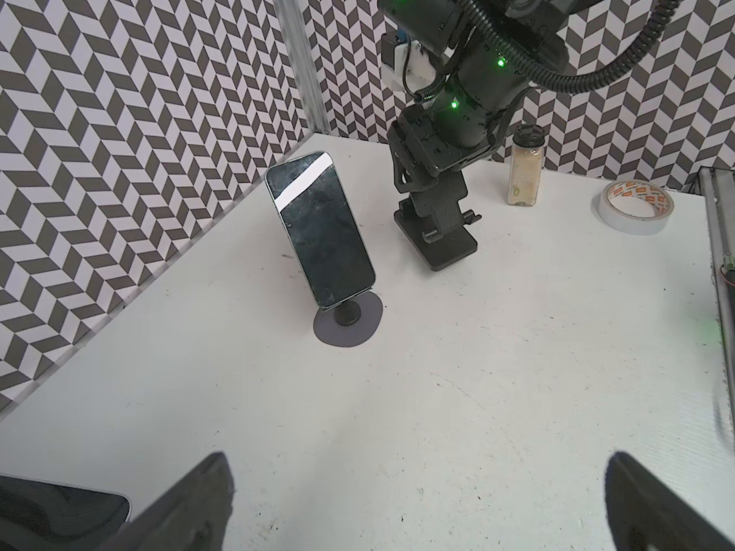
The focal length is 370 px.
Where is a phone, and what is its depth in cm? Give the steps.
Location: (303, 180)
Edge pixels: (290, 241), (353, 215)
Apparent size = √((353 - 290)² + (241 - 215)²) = 68 px
Physical size ≈ 7.0 cm
Depth = focal length · physical size / apparent size = 370 · 7.0 / 68 = 38.1 cm
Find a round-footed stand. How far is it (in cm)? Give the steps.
Location: (345, 325)
Edge pixels: (316, 336), (382, 310)
Apparent size = √((382 - 316)² + (336 - 310)²) = 71 px
Physical size ≈ 8.4 cm
Depth = focal length · physical size / apparent size = 370 · 8.4 / 71 = 43.8 cm
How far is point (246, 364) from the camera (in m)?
0.432
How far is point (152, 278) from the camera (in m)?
0.569
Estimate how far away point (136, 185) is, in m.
0.528
